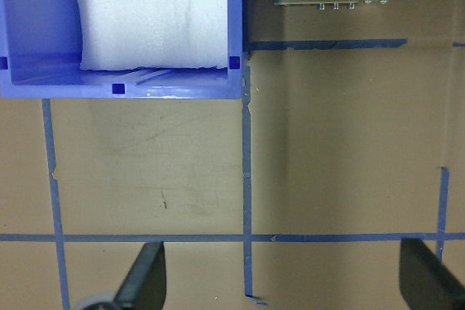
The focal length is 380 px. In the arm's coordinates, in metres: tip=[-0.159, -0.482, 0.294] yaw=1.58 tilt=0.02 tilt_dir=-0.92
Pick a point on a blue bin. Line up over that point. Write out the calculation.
Blue bin: pixel (35, 5)
Where the gripper would land: (265, 129)
Error right in the image ~ -0.208 m
Error up in the image ~ 0.135 m
Image right, in the arm's axes = (cos(yaw), sin(yaw)) = (cos(1.58), sin(1.58)) = (-0.009, 1.000)
Image up, in the arm's axes = (-sin(yaw), cos(yaw)) = (-1.000, -0.009)
Move = error right * image right + error up * image up = -0.208 * (-0.009, 1.000) + 0.135 * (-1.000, -0.009) = (-0.133, -0.209) m
Goal = tip + move = (-0.159, -0.482) + (-0.133, -0.209) = (-0.292, -0.691) m
Length of the move = sqrt((-0.133)**2 + (-0.209)**2) = 0.248 m
Lined up already (within 0.02 m)? 0.248 >= 0.02, so no
